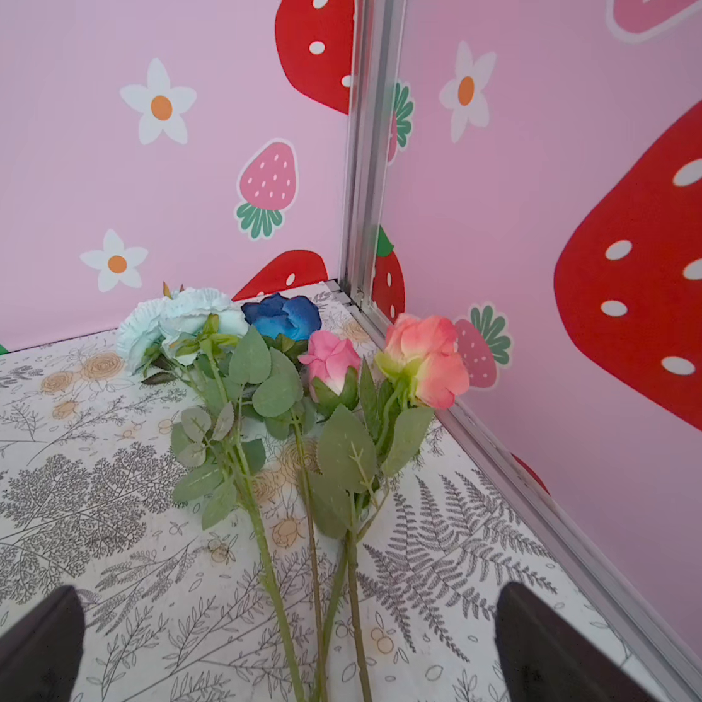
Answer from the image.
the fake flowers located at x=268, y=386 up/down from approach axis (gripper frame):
Down by 7.4 cm
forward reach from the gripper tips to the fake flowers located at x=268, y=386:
22.9 cm
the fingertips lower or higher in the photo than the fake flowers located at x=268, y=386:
Lower
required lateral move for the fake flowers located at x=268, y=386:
Left
